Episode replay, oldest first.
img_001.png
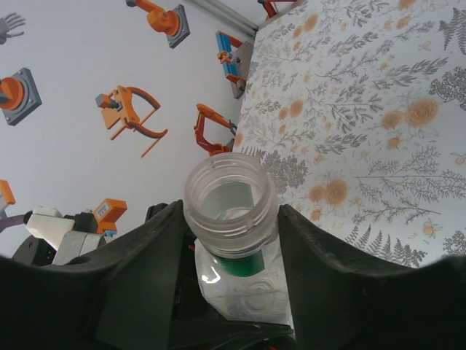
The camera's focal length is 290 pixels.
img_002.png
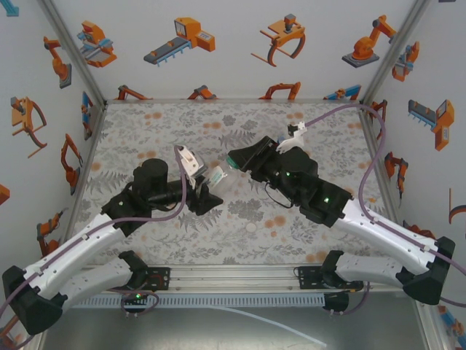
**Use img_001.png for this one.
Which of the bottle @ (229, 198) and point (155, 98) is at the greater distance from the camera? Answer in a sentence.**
Between the bottle @ (229, 198) and point (155, 98), the object deeper in the scene is point (155, 98).

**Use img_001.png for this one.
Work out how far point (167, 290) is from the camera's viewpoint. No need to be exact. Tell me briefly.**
The image puts point (167, 290) at a depth of 4 in.

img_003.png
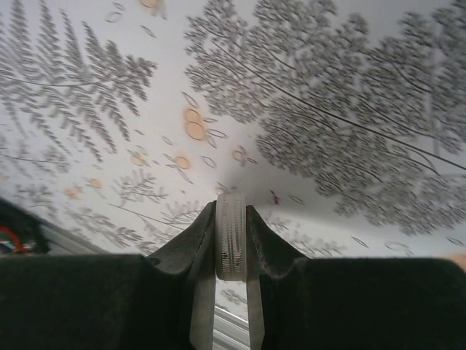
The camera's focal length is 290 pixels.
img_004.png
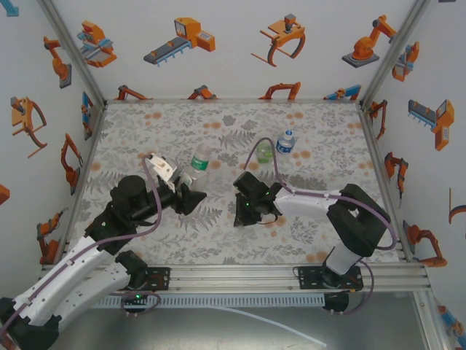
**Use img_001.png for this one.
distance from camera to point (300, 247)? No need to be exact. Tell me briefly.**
Looking through the camera, point (300, 247) is about 4 in away.

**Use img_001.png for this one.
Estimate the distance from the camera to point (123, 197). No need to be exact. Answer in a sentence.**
Relative to the camera, point (123, 197) sits at a depth of 28 in.

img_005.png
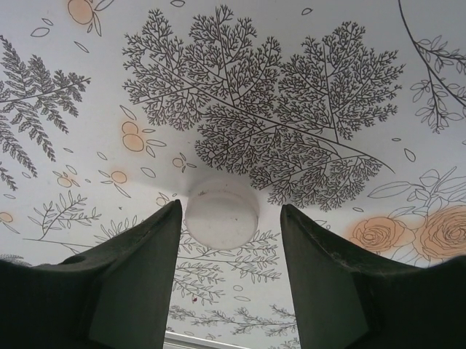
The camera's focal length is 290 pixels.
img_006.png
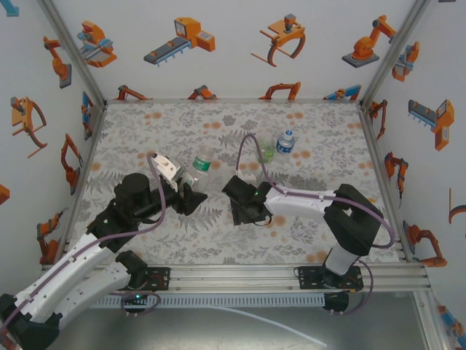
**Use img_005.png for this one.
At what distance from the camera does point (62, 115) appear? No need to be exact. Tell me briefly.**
Looking through the camera, point (62, 115) is about 6 in away.

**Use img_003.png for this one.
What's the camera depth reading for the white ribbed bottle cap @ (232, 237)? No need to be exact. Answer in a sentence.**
The depth at the white ribbed bottle cap @ (232, 237) is 5 in.

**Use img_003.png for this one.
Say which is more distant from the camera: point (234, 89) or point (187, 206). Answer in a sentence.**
Depth comparison of point (234, 89) and point (187, 206): the farther is point (187, 206).

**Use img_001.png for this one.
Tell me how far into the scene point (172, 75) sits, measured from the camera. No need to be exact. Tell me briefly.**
The range from the camera to point (172, 75) is 31 in.

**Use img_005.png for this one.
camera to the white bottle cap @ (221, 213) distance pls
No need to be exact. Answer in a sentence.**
Looking through the camera, the white bottle cap @ (221, 213) is about 6 in away.

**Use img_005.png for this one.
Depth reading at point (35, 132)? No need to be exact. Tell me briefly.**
Point (35, 132) appears at a camera distance of 6 in.

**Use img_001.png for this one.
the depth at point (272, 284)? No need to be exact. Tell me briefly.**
The image puts point (272, 284) at a depth of 8 in.

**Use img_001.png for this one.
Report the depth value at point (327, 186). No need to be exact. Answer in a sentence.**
As far as I can tell, point (327, 186) is 20 in from the camera.

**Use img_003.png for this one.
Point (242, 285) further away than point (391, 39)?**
yes

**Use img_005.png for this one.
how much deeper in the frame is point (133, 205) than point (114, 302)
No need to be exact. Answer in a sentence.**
Point (133, 205) is farther from the camera than point (114, 302) by 4 in.

